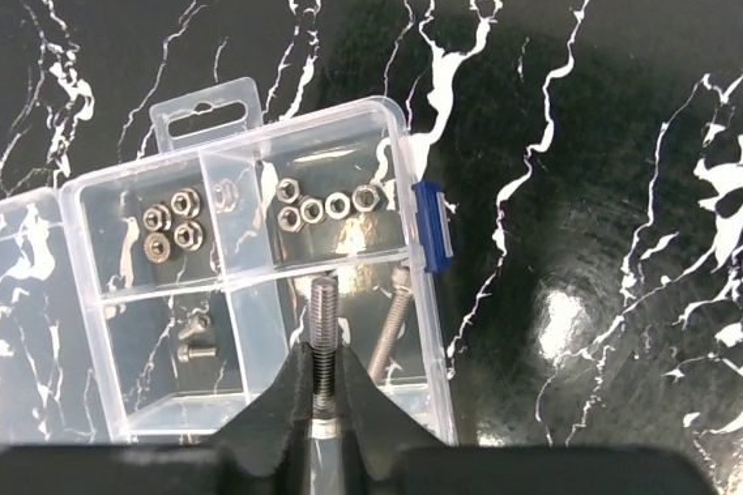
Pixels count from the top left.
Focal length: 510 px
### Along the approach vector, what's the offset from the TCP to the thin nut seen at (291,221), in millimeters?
approx. 71 millimeters

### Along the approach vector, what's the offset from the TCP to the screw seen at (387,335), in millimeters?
approx. 30 millimeters

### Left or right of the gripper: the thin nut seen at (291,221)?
left

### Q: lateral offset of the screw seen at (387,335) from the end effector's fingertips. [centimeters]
2.3 centimeters to the right

